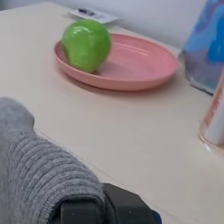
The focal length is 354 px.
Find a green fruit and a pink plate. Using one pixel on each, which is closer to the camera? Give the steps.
Green fruit: at (87, 42), depth ~ 50.9 cm
Pink plate: at (125, 66), depth ~ 57.2 cm
Depths: 50.9 < 57.2
Closer to the camera: green fruit
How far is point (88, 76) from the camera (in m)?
0.49
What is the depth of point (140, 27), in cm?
73.1
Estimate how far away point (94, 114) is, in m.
0.45
